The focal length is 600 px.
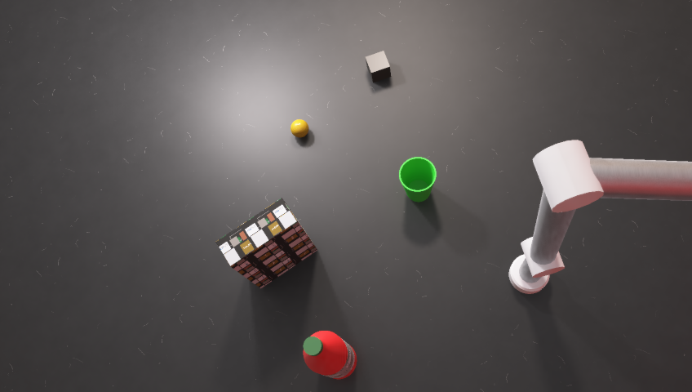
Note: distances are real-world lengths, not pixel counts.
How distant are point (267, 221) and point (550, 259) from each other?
51.4 centimetres

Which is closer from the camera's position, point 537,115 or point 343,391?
point 343,391

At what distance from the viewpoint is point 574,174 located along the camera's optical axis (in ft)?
2.182

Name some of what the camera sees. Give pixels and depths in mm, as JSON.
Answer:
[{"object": "cup", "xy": [418, 178], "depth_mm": 1351}, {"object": "box", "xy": [267, 244], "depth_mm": 1139}, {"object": "block", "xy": [378, 66], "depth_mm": 1419}, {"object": "ball", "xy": [299, 128], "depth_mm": 1399}]

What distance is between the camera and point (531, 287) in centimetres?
121.6

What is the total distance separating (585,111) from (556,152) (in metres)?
0.764

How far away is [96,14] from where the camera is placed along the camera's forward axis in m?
1.643

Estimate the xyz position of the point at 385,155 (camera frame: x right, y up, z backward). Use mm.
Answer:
(92, 94, -1392)

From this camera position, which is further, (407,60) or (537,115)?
(407,60)

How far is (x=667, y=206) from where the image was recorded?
4.162ft

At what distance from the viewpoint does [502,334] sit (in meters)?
1.226

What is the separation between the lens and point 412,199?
4.386ft

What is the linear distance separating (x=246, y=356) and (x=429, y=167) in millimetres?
560

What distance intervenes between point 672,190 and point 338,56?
3.168 feet

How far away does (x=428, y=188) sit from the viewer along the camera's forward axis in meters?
1.247

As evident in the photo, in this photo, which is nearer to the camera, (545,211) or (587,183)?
(587,183)

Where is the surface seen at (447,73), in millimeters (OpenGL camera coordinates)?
(244, 295, -1442)

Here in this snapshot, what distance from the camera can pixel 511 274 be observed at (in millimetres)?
1232
